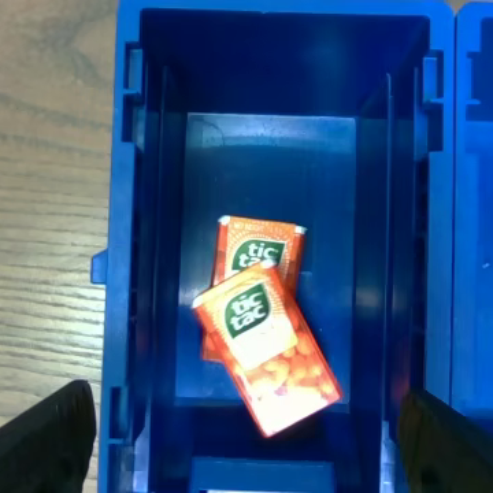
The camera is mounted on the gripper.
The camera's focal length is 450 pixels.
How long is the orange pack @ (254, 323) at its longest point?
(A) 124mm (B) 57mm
B

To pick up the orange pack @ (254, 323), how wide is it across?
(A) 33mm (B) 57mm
A

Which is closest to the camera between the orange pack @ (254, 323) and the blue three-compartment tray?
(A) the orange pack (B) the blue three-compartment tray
B

